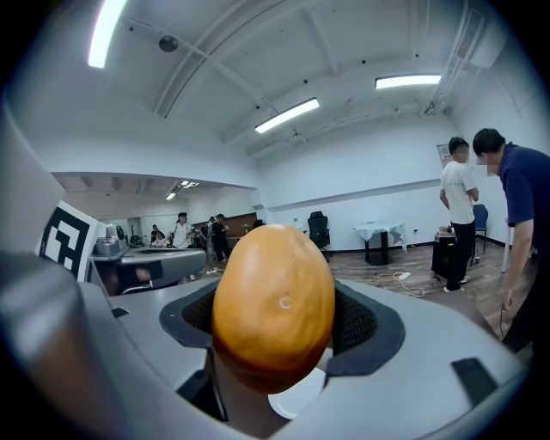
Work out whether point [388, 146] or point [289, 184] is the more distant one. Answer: point [289, 184]
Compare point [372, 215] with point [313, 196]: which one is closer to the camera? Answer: point [372, 215]
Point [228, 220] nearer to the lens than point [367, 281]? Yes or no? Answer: No
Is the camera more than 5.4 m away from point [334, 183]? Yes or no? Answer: No
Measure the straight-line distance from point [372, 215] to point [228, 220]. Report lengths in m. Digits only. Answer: 5.05
